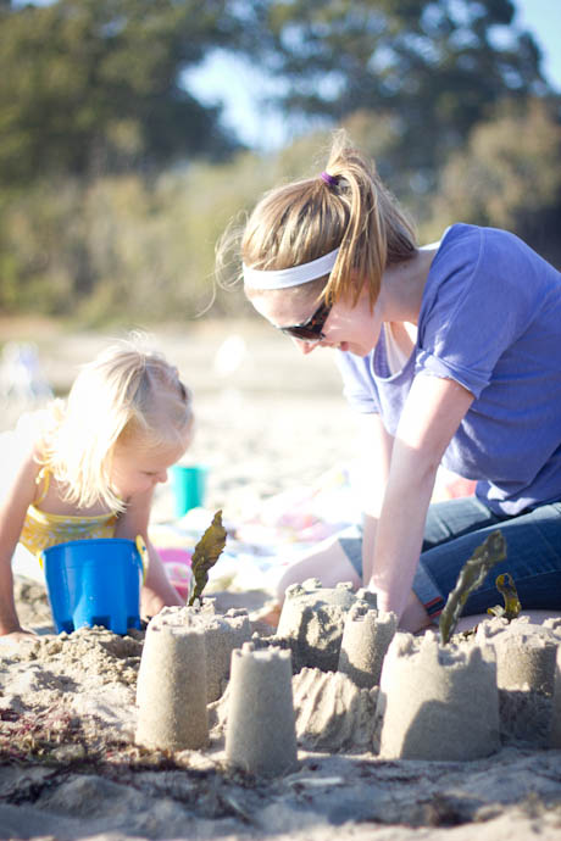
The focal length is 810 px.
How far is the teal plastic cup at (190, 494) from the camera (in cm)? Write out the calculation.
Opposite edges: (181, 464), (181, 518)
Actual size ≈ 26.6 cm
Size in pixels = 518 - 464 = 54 px
Depth = focal length · actual size / size in pixels = 810 · 26.6 / 54 = 399.0 cm
